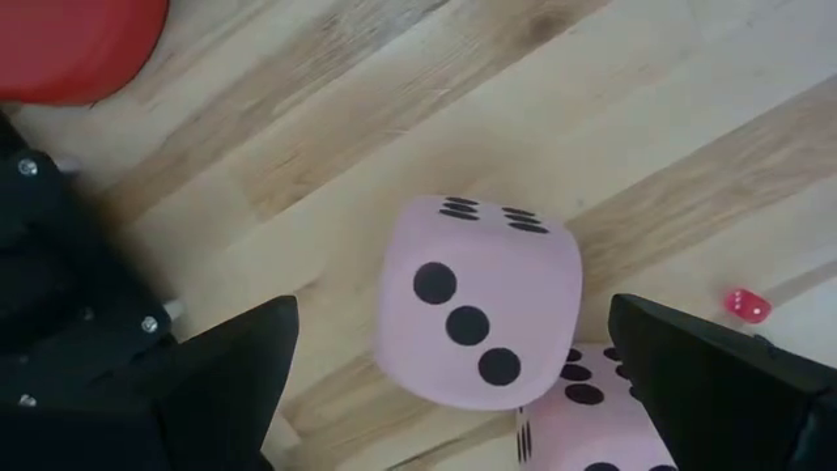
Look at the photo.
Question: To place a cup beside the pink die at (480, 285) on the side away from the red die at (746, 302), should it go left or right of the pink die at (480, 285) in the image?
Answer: Left

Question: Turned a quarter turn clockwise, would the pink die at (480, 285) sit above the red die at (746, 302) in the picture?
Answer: Yes

